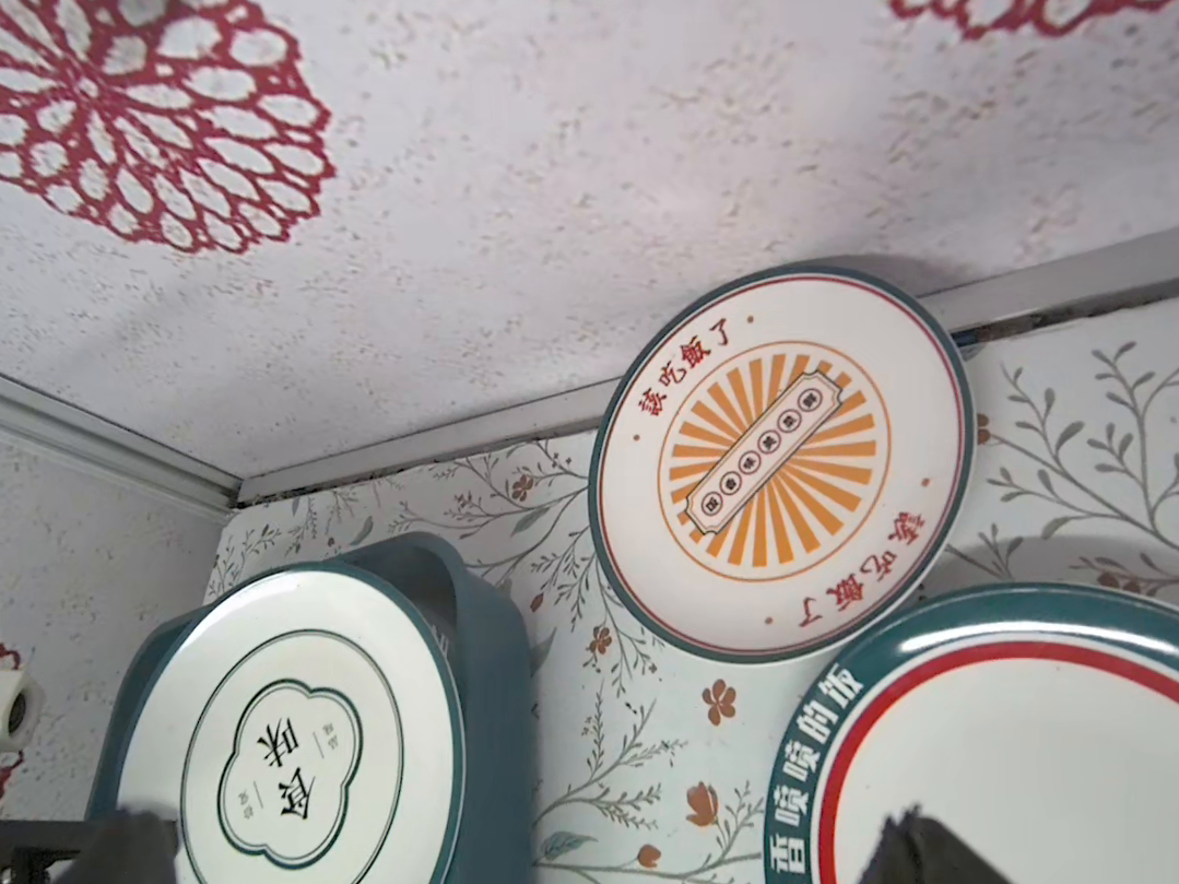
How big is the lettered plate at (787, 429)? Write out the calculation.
Actual span ≈ 17.7 cm
Opposite edges: (697, 654), (865, 274)
Apparent span = sqrt((865 - 697)^2 + (654 - 274)^2) = 415 px
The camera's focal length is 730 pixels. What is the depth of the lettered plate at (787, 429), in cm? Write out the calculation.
Depth = focal length * actual span / apparent span = 730 * 17.7 / 415 = 31.1 cm
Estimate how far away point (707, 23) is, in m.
0.26
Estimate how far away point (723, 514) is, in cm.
34.8
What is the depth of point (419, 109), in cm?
30.9
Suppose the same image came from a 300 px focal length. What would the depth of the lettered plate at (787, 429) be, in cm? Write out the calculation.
Depth = focal length * actual span / apparent span = 300 * 17.7 / 415 = 12.8 cm
